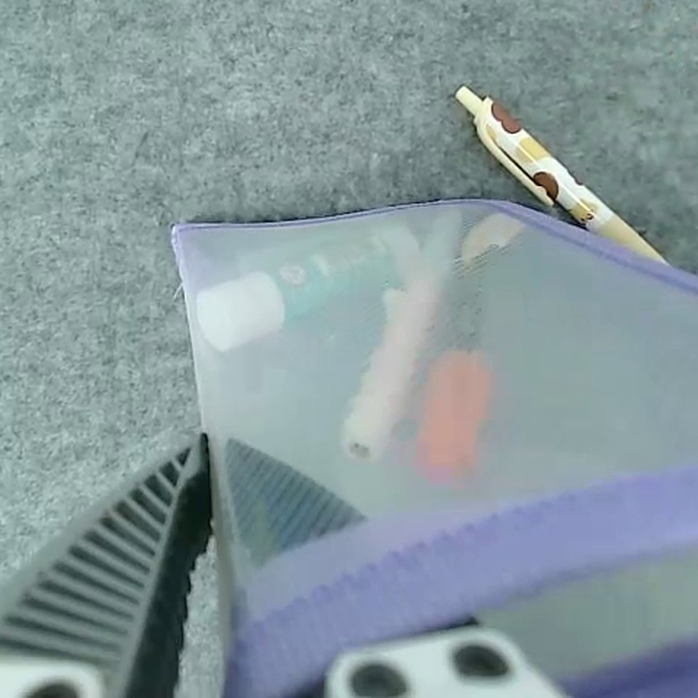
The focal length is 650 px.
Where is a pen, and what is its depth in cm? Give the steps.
Position in the image: (514, 146)
Opposite edges: (456, 93), (615, 241)
Apparent size = √((615 − 456)² + (241 − 93)²) = 217 px
Actual size ≈ 8.4 cm
Depth = focal length × actual size / apparent size = 650 × 8.4 / 217 = 25.2 cm
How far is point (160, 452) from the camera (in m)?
0.262
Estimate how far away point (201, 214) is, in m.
0.268
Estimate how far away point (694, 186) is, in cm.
25.9
